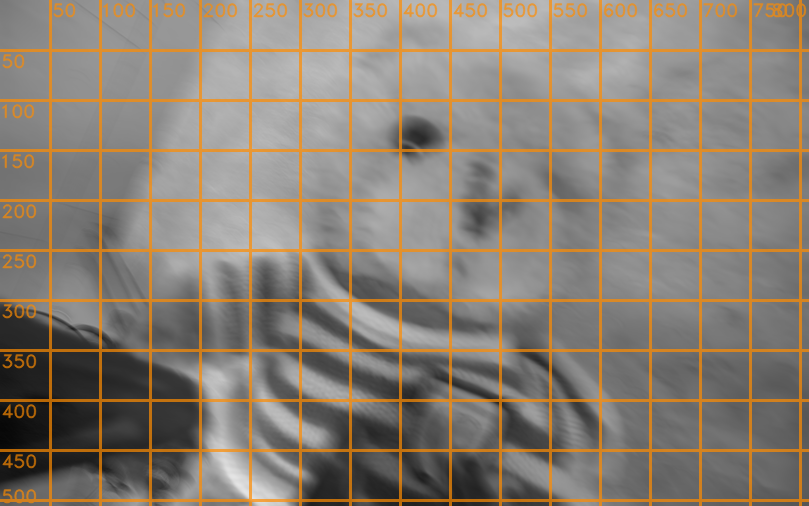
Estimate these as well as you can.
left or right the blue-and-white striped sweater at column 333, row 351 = left
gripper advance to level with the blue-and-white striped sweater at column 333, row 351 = 0.6 inches
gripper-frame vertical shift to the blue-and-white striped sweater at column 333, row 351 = up by 0.8 inches
